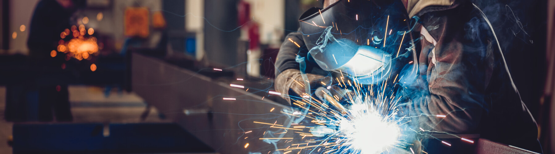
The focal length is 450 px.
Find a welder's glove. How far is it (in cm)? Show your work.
Pixel: (298, 83)
Opposite edges: (274, 86), (331, 81)
Size in the image = √((331 − 274)² + (86 − 81)²) = 57 px
True size ≈ 18.0 cm
Distance from the camera = focal length × true size ÷ size in the image = 450 × 18.0 ÷ 57 = 142.1 cm
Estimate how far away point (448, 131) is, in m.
1.27
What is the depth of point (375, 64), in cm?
126.2
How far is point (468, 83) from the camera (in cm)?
119.0
